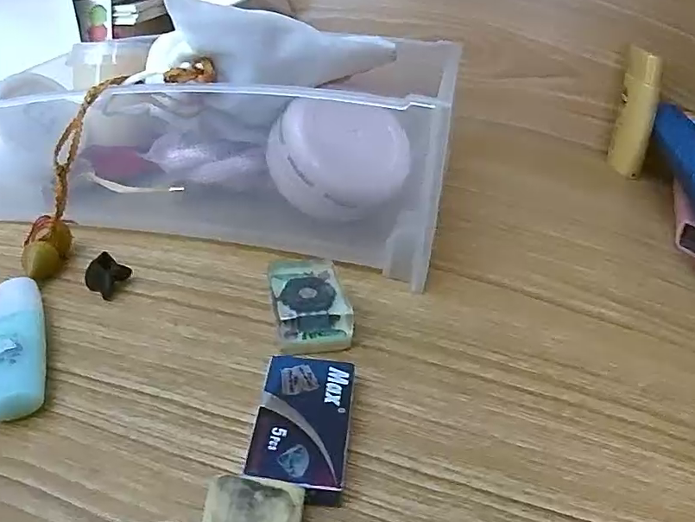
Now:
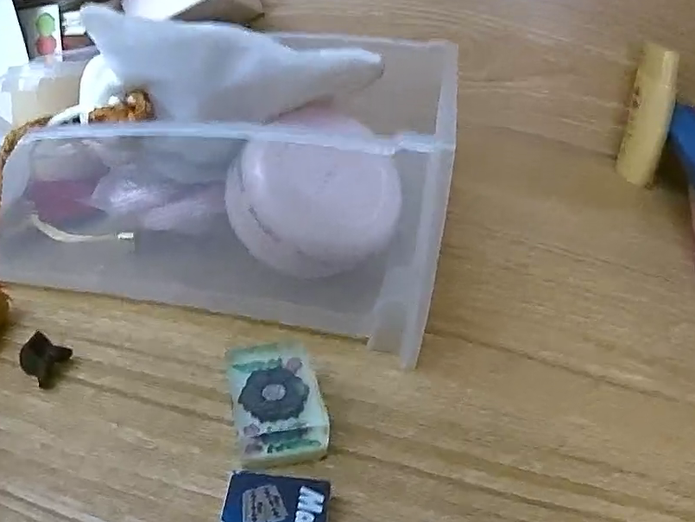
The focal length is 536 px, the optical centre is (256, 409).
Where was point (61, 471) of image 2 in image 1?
[124, 356]
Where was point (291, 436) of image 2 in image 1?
[322, 324]
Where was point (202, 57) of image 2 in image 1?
[259, 34]
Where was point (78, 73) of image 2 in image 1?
[144, 50]
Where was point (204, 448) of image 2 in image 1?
[247, 340]
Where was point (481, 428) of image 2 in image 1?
[476, 335]
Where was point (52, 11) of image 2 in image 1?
[104, 3]
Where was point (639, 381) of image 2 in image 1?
[614, 315]
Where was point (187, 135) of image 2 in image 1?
[246, 93]
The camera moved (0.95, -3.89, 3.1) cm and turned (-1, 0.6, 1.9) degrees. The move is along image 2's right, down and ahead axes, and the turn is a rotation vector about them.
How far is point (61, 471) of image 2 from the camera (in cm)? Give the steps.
Same point in image 1: (124, 356)
Lens distortion: too large to triangulate
Estimated depth ≈ 15.3 cm
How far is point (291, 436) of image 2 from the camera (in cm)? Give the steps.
Same point in image 1: (322, 324)
Lens distortion: small
Corrected for the turn = (322, 324) rotated by (1, -0.6, -1.9) degrees = (313, 312)
Parallax in y = 312 - 436 = -124 px
Pixels from centre = 312 - 409 = -97 px
Depth = (focal length * move down - pixels from centre * move ahead) / parallax = (536 * (-3.89) - (-97) * 3.1) / (-124) = (-2085.04 - (-300.7)) / (-124) = -1784.34 / (-124) = 14.4 cm
